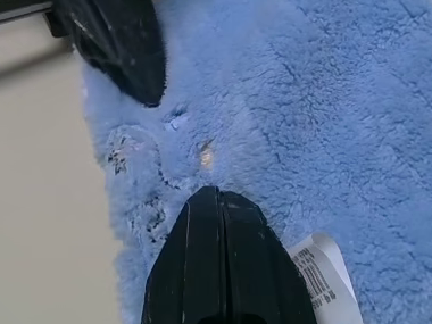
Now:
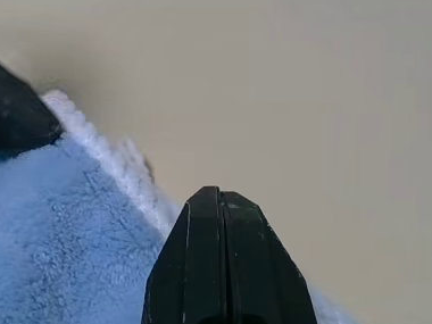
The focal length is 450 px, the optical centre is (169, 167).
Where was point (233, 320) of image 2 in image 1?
on the gripper
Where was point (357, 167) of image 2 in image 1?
out of view
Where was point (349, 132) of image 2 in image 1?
out of view
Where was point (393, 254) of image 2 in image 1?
out of view
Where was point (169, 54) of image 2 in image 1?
out of view
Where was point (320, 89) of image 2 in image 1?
out of view
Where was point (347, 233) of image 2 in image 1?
out of view
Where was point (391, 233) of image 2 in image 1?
out of view
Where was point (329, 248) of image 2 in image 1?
out of view
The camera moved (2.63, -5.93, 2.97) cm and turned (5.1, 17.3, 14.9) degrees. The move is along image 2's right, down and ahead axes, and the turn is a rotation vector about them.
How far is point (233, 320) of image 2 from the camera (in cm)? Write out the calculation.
Match in image 1: it moves with the camera, so can't triangulate
Depth by eye: about 7.9 cm
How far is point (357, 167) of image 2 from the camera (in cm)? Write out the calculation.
Match in image 1: out of view, so can't triangulate
Depth by eye: about 19.0 cm
